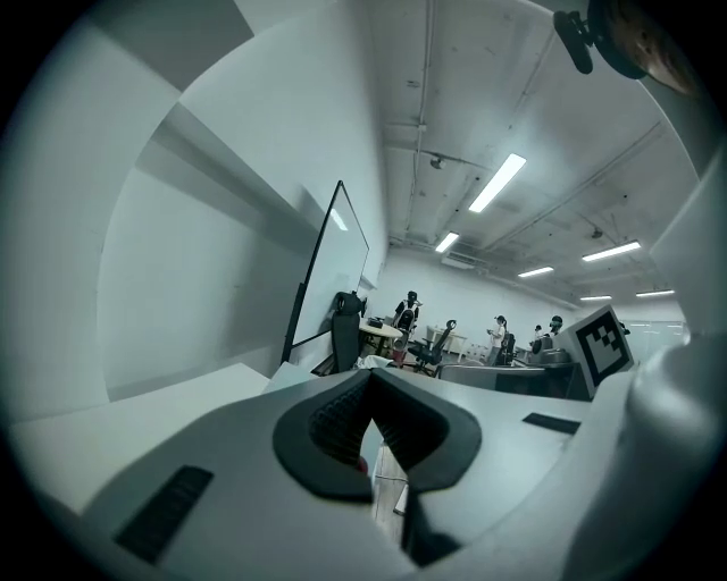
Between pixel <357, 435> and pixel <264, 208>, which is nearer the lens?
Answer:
pixel <357, 435>
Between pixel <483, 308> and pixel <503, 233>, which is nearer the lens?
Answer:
pixel <503, 233>
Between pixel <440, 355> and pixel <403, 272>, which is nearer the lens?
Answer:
pixel <440, 355>
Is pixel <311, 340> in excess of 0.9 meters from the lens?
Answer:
yes
